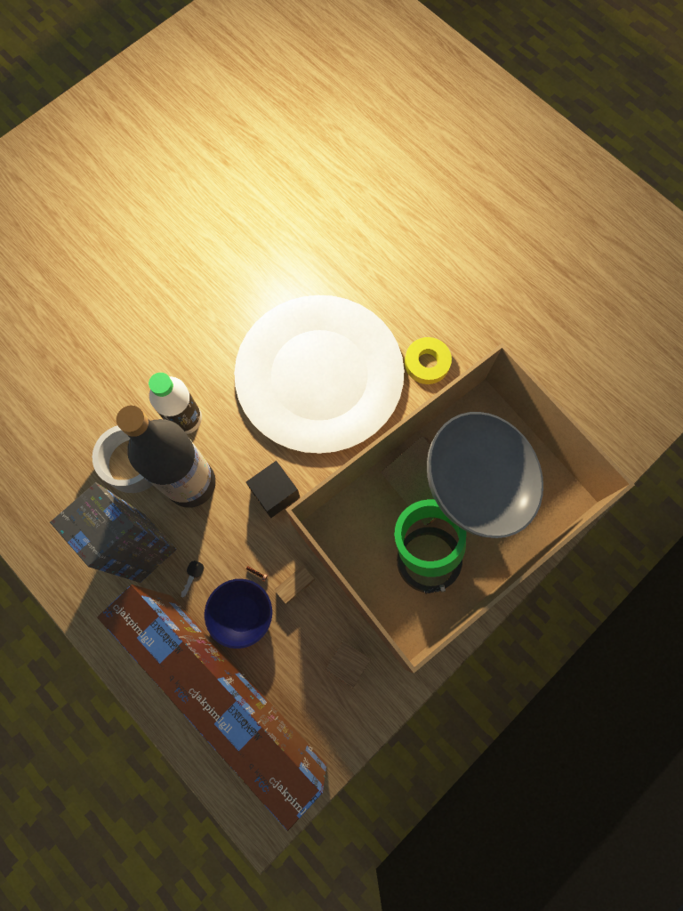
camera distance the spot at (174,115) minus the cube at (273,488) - 23.6 cm
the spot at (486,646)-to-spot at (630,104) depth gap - 43.3 cm
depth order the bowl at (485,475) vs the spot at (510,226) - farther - The spot at (510,226)
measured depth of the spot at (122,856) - 156.3 cm
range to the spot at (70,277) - 111.4 cm
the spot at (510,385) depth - 100.1 cm
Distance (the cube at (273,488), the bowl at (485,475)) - 29.5 cm
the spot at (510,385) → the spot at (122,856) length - 138.8 cm
